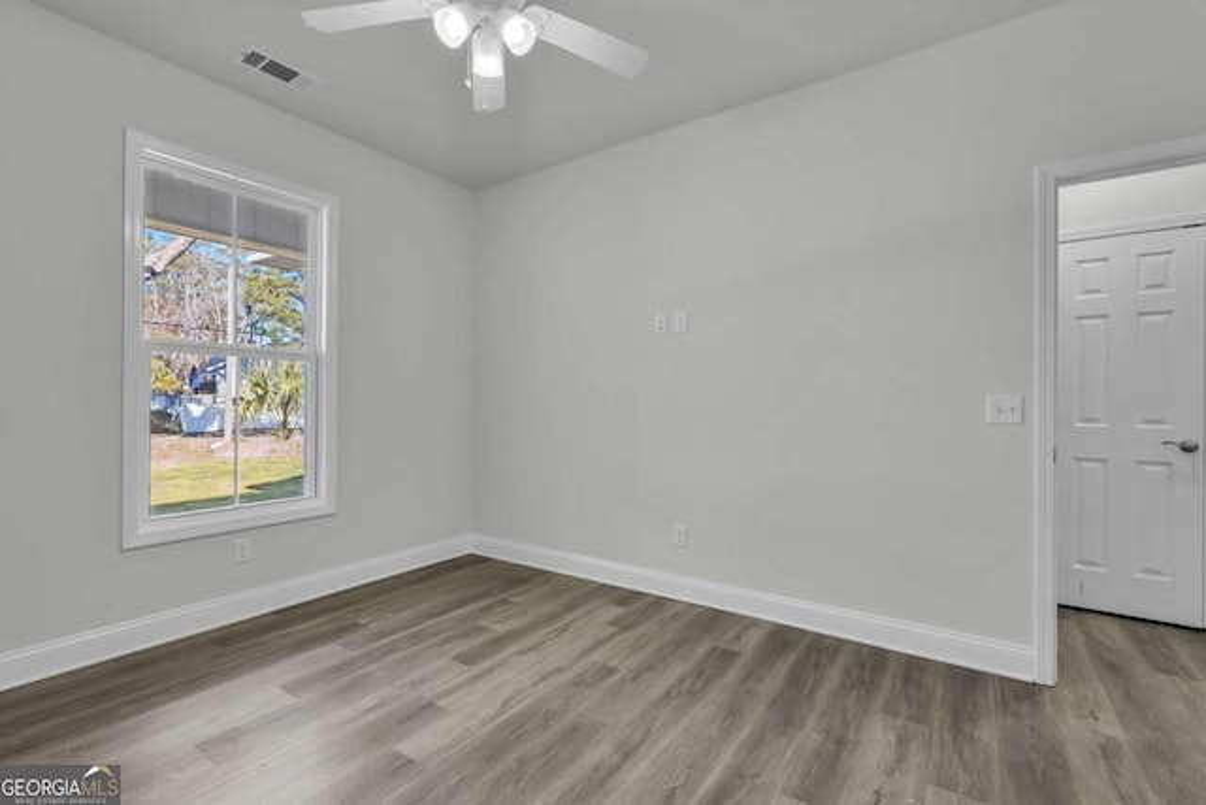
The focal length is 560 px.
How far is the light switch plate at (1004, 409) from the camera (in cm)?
244.9
